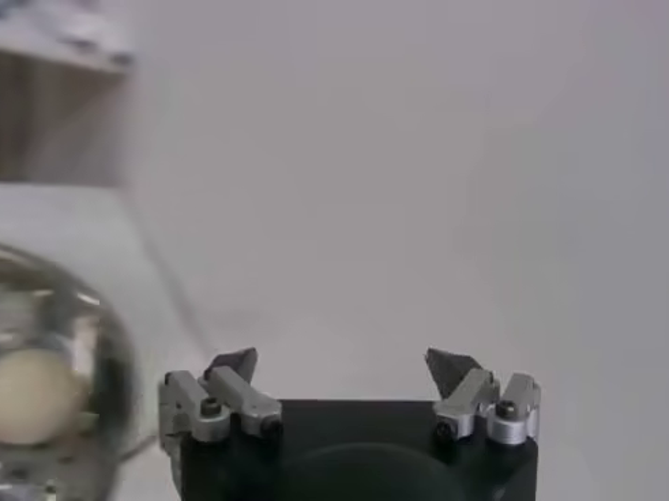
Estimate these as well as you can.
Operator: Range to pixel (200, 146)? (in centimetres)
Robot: 66.7
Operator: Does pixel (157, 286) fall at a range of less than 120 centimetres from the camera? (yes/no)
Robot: Yes.
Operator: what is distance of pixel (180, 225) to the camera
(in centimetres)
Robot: 72.5
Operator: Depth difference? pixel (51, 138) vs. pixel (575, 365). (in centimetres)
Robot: 83.4
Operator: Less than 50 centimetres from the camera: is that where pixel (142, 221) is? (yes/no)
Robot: No.
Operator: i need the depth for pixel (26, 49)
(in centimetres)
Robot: 70.5
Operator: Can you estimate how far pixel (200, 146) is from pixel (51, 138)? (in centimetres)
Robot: 73.9
